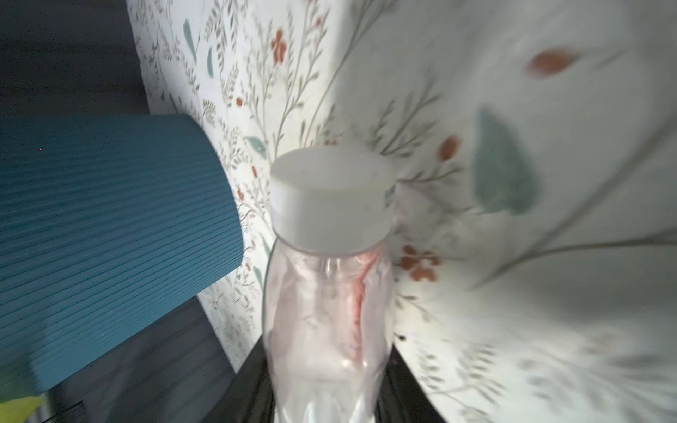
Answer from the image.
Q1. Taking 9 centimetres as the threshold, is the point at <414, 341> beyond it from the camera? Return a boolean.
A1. True

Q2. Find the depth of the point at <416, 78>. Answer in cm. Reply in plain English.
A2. Looking through the camera, the point at <416, 78> is about 8.2 centimetres away.

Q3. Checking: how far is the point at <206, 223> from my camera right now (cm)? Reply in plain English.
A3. The camera sees the point at <206, 223> at a depth of 23.0 centimetres.

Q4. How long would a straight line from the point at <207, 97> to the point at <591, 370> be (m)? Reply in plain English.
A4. Measured point to point, the point at <207, 97> and the point at <591, 370> are 0.277 metres apart.

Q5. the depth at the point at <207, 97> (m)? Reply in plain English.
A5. The point at <207, 97> is at a depth of 0.217 metres.

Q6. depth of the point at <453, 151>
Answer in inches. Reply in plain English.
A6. The camera is separated from the point at <453, 151> by 3.2 inches.

